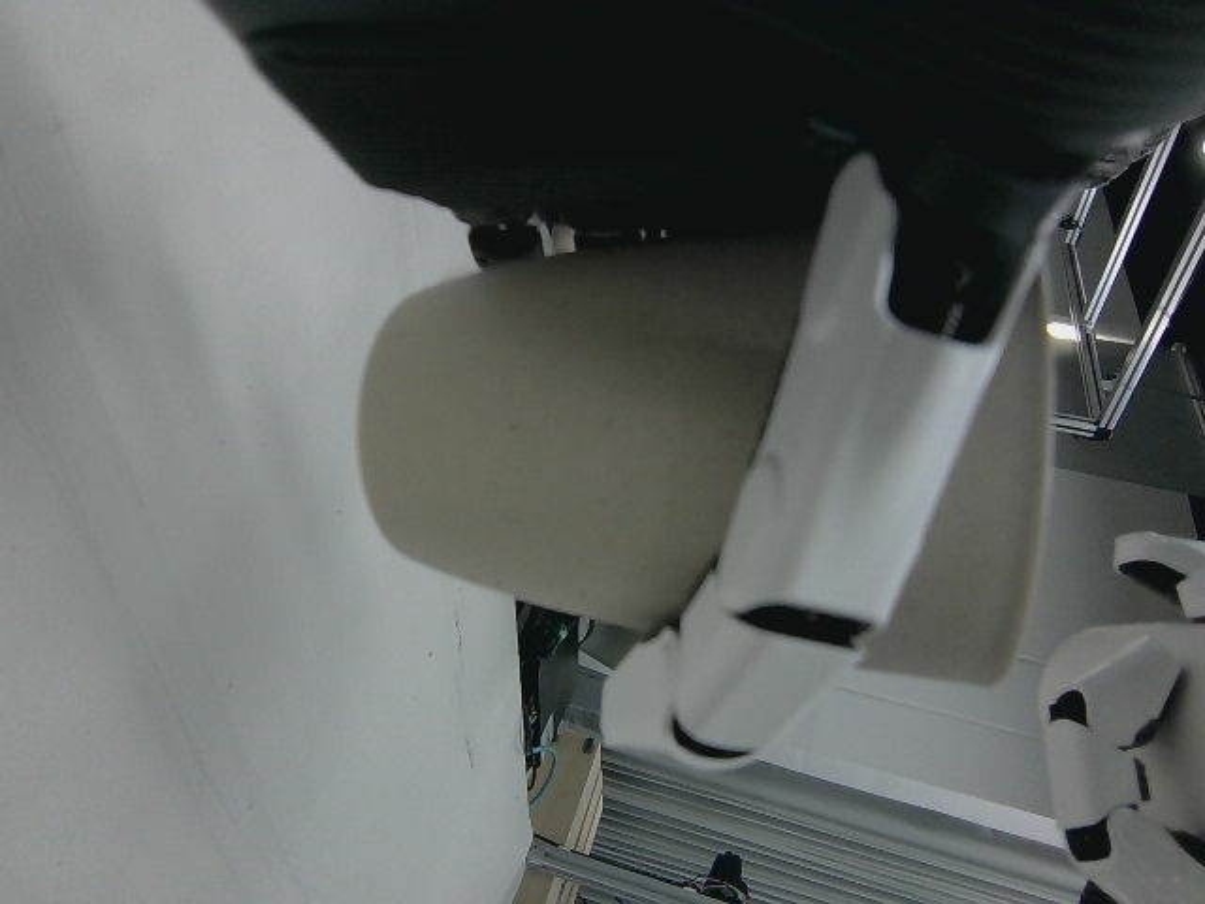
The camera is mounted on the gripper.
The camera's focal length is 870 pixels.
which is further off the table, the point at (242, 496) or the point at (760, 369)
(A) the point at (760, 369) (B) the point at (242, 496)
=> (A) the point at (760, 369)
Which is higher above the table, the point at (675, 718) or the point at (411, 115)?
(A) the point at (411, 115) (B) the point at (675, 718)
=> (B) the point at (675, 718)
